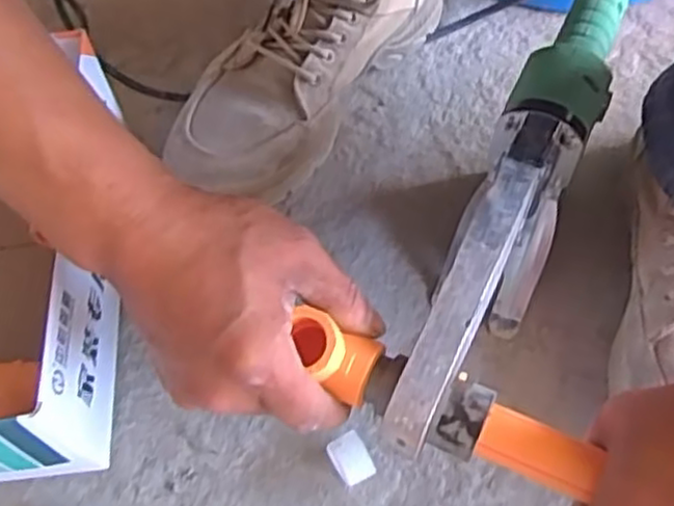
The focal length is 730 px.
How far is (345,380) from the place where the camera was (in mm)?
338

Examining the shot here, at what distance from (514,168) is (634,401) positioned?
130mm

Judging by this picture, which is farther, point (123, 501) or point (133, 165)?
point (123, 501)

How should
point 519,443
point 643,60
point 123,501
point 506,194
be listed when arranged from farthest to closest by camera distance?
point 643,60
point 123,501
point 506,194
point 519,443

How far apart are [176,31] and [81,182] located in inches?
14.63

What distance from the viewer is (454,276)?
0.345 m

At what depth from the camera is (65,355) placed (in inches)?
14.94

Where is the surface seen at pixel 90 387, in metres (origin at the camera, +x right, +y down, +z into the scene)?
(-0.140, 0.076, 0.407)

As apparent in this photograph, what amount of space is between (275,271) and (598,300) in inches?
10.17

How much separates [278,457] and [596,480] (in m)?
0.194

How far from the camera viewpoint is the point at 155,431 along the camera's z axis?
446 mm

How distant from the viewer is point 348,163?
1.825 ft

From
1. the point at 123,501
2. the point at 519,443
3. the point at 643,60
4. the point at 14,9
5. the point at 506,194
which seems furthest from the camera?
the point at 643,60

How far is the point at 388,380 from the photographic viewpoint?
33.2 cm

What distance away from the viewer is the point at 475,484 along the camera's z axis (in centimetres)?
42.1

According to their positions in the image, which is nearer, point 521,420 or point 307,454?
point 521,420

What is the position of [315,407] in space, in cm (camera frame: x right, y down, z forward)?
(-1.0, 6.9, 32.1)

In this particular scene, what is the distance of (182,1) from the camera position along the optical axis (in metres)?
0.661

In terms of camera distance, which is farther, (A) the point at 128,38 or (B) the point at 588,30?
(A) the point at 128,38

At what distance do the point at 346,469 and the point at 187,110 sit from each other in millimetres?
273

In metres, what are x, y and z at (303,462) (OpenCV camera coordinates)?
(-0.020, 0.127, 0.432)

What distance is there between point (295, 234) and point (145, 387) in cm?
19.4

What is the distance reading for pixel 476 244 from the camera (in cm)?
35.0
